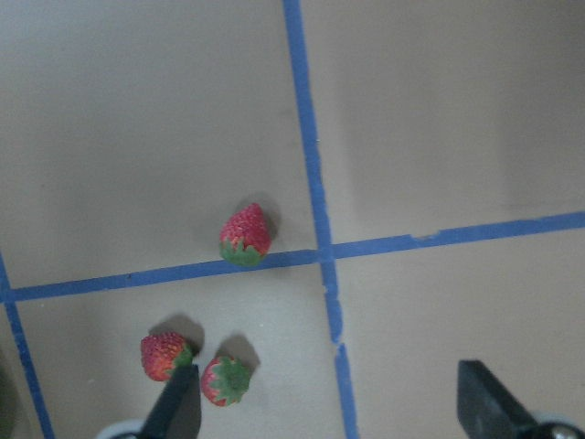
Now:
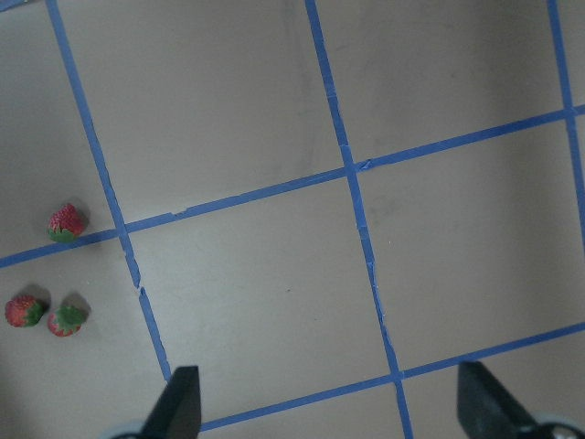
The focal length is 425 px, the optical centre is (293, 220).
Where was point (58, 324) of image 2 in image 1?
[218, 390]
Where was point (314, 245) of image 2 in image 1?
out of view
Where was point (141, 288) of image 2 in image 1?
[340, 345]
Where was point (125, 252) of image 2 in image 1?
[326, 288]
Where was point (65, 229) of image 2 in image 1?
[251, 246]
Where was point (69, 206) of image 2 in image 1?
[253, 207]
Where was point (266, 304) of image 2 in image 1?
[541, 401]
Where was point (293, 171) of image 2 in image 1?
out of view
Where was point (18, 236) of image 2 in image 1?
[170, 242]
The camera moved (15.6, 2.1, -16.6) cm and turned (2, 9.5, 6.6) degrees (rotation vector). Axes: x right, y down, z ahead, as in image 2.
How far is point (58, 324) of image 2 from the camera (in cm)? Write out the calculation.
In image 1: (218, 390)
Lens distortion: small
Without the rotation = (218, 390) rotated by (-2, -9.5, -6.6) degrees = (163, 427)
Disparity in x = 163 - 58 = 105 px
Pixels from centre = 163 - 293 = -130 px
Depth = (focal length × move right - pixels from centre × move ahead) / disparity = (425 × 15.6 - (-130) × (-16.6)) / 105 = (6630 - 2158) / 105 = 4472 / 105 = 42.6 cm
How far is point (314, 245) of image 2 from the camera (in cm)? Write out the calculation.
In image 1: out of view, so can't triangulate
Depth by eye ≈ 45.2 cm
